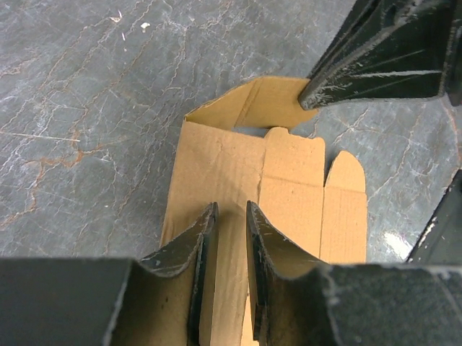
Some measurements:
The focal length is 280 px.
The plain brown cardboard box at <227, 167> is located 25 mm from the end effector's fingertips.
